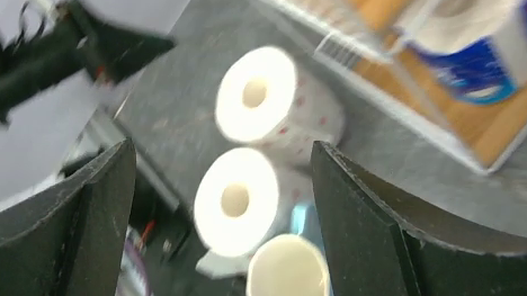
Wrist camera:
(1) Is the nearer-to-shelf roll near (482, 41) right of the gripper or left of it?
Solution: right
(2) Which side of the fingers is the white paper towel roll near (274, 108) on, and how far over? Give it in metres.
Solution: right by 0.051 metres
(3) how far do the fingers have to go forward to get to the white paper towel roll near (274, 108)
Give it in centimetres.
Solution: around 20.4 centimetres
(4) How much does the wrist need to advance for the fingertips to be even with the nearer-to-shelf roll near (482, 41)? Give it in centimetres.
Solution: around 16.7 centimetres
